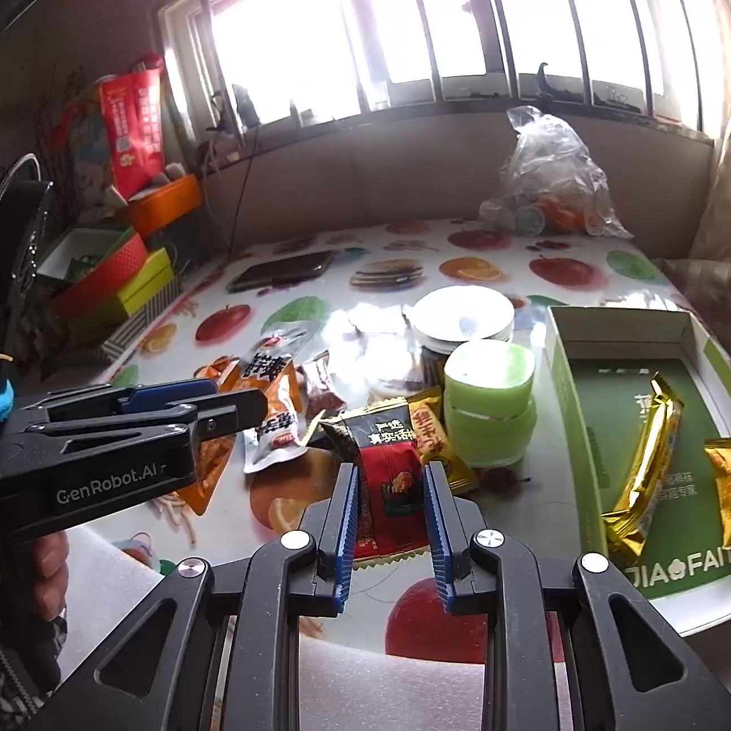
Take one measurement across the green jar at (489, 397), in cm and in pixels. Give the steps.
True size ≈ 7.5 cm
Endpoints: (487, 340), (492, 468)
Size in the image = √((492 − 487)² + (468 − 340)²) = 128 px
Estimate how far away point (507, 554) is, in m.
0.07
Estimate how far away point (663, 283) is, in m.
0.31
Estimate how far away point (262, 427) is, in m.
0.25
